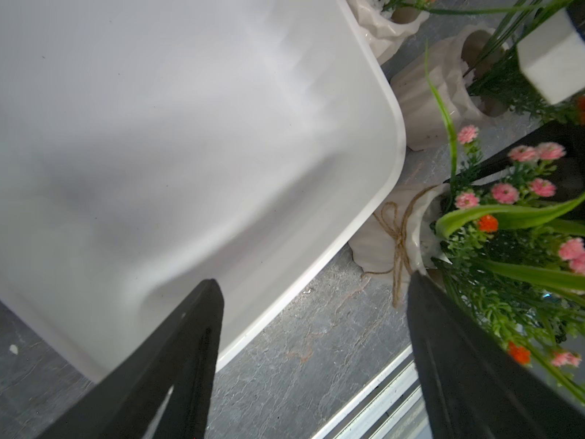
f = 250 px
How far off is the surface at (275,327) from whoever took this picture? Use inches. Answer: Somewhere near 8.7in.
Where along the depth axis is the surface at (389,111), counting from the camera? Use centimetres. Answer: About 18.4cm.
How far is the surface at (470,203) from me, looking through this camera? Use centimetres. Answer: It's roughly 15.1cm from the lens.
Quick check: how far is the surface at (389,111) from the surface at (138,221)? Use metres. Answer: Approximately 0.200m.
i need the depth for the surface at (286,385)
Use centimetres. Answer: The depth is 21.9cm.
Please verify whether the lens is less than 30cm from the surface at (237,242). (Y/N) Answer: Y
